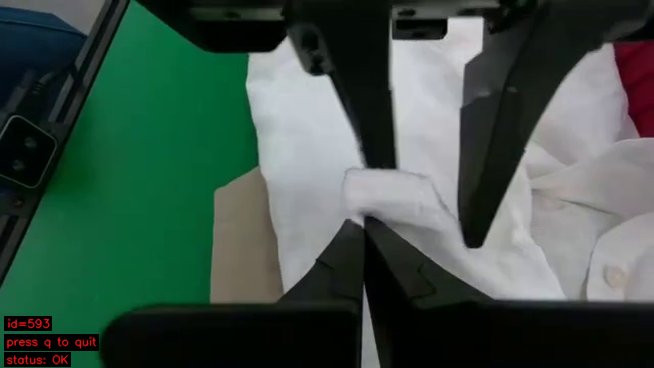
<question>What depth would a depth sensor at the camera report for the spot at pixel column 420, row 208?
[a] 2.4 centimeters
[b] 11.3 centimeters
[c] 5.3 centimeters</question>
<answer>b</answer>
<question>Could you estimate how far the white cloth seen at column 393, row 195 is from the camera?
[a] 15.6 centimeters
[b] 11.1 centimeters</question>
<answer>b</answer>
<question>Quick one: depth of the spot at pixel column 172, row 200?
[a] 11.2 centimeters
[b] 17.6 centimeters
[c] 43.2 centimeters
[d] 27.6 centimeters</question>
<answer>d</answer>
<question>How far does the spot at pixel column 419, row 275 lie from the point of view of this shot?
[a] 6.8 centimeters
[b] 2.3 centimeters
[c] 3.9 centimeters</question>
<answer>a</answer>
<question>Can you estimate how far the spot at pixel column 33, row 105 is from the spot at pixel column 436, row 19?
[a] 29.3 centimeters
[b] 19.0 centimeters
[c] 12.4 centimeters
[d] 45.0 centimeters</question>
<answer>a</answer>
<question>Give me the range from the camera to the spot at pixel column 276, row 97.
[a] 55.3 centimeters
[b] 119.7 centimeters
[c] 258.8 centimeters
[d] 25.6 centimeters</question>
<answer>d</answer>
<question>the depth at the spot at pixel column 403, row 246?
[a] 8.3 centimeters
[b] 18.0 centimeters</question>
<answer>a</answer>
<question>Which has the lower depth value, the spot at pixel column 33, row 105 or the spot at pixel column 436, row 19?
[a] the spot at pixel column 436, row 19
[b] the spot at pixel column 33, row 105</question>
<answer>a</answer>
